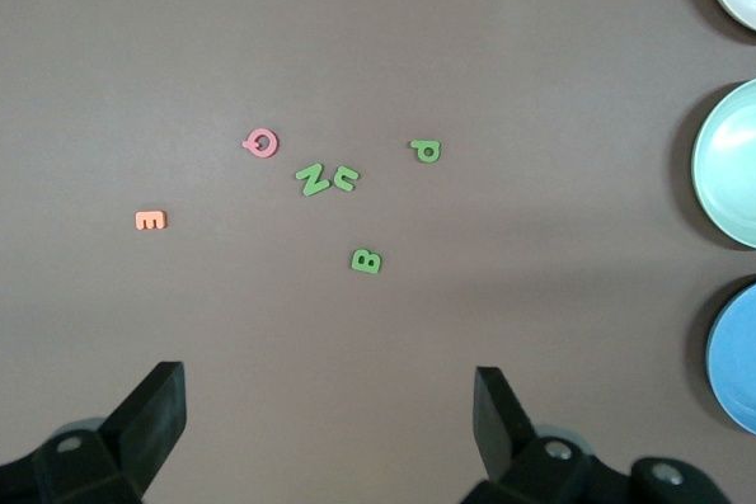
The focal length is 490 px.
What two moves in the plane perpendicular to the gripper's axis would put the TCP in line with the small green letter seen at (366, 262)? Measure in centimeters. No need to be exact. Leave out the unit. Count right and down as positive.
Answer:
[2, 4]
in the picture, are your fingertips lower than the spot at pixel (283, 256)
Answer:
yes
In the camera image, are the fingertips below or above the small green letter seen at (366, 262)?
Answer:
below
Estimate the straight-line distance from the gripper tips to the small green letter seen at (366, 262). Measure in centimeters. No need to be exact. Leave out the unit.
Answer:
41
